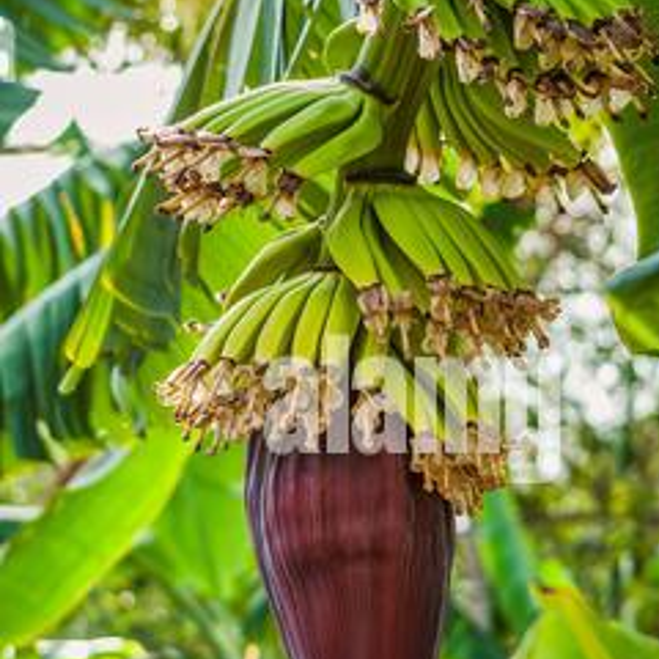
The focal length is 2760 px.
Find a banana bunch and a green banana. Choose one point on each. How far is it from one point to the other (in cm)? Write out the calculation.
Banana bunch: at (328, 383), depth: about 171.6 cm
Green banana: at (278, 262), depth: about 184.7 cm
Offset across the image: about 9.2 cm
Depth offset = 184.7 - 171.6 = 13.1 cm
Straight-line distance = sqrt(offset across the image^2 + depth offset^2) = sqrt(9.2^2 + 13.1^2) = 16.0 cm
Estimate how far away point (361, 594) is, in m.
1.696
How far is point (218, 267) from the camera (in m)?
2.540
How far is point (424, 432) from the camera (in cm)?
171.4
